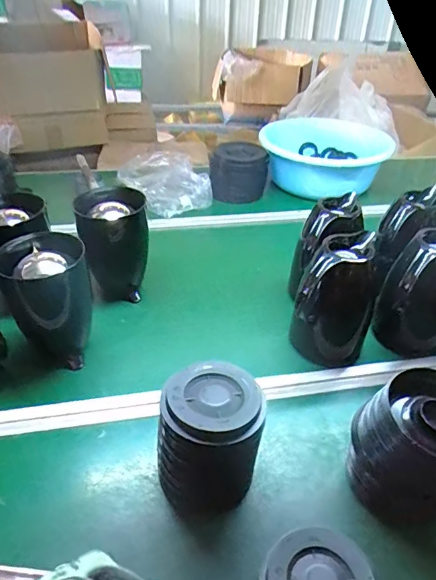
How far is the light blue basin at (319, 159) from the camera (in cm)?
130.7
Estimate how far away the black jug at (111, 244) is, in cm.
84.7
